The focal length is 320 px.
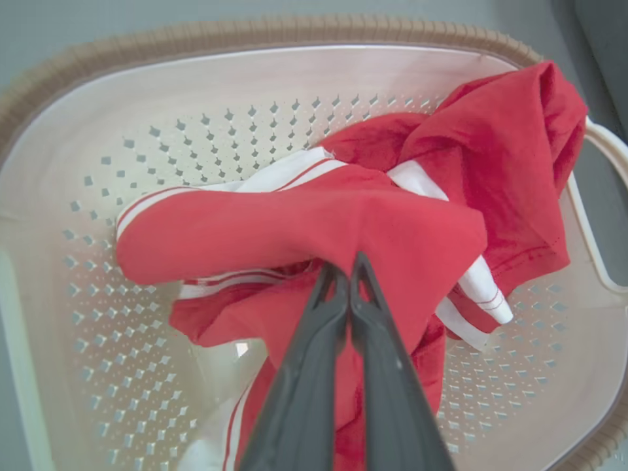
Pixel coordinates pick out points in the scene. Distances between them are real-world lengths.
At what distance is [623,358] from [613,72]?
1.106ft

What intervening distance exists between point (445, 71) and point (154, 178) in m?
0.195

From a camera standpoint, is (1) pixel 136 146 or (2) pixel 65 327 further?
(1) pixel 136 146

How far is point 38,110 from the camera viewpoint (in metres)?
0.134

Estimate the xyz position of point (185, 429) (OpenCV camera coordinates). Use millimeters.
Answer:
(-81, 123, 201)

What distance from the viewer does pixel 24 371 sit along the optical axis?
0.122 meters

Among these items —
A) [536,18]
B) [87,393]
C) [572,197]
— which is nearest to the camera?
[87,393]

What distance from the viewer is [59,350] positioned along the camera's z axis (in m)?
0.144

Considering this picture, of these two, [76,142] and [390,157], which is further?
[390,157]

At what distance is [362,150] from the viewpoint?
21.0 centimetres

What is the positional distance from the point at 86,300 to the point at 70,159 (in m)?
0.072

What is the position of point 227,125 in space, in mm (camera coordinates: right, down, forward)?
(-52, -68, 204)

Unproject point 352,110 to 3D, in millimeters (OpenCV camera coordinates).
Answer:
(27, -85, 217)

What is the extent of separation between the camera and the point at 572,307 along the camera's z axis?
0.181 m

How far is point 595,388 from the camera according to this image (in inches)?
5.97

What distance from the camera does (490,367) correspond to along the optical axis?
20.8 centimetres

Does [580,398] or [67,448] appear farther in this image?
[580,398]

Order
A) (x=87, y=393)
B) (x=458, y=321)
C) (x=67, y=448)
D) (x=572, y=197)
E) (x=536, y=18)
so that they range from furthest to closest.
(x=536, y=18) → (x=458, y=321) → (x=572, y=197) → (x=87, y=393) → (x=67, y=448)

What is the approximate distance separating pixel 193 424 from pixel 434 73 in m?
0.272

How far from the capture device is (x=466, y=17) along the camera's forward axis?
0.367m

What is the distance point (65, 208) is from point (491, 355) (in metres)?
0.278

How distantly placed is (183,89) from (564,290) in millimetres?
255

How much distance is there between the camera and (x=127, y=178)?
204 mm
